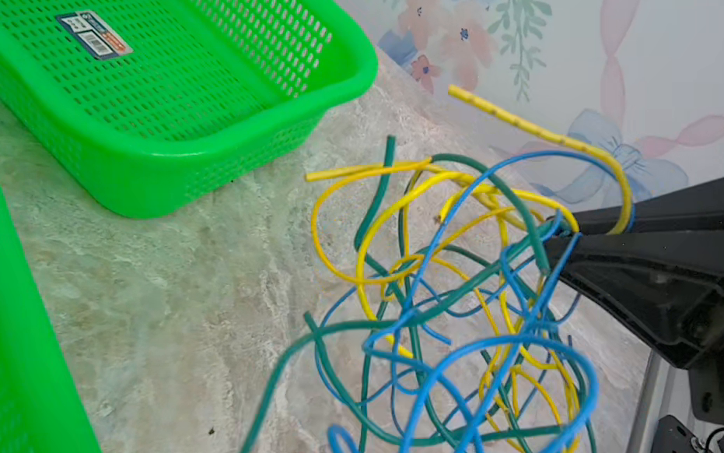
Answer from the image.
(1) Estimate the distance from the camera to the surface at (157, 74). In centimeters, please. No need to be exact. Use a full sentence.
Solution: The distance from the camera to the surface at (157, 74) is 46 centimeters.
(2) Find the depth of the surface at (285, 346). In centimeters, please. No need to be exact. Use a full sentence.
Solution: The distance between the camera and the surface at (285, 346) comes out to 35 centimeters.
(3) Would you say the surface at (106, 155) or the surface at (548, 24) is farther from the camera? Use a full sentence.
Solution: As for the surface at (106, 155) and the surface at (548, 24), the farther away is the surface at (548, 24).
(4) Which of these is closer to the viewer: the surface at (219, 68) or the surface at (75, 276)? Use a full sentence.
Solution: Out of the surface at (219, 68) and the surface at (75, 276), closest to the camera is the surface at (75, 276).
